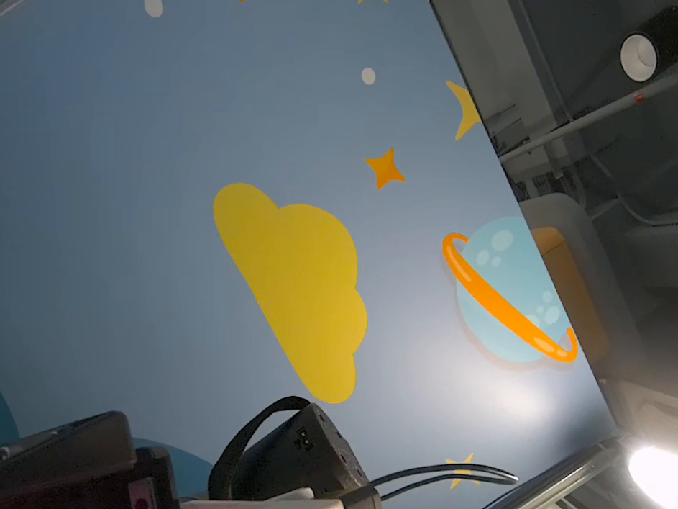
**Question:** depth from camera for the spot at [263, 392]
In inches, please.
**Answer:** 29.6 inches.

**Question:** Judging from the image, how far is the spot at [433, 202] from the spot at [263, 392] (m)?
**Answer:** 0.388 meters.

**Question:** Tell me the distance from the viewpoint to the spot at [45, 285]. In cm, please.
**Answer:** 70.9 centimeters.

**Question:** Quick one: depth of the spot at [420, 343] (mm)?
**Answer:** 792 millimeters.

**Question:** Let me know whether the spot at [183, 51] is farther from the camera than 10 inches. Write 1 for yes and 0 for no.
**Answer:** 1

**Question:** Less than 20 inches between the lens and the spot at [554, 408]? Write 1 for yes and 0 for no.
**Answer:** 0

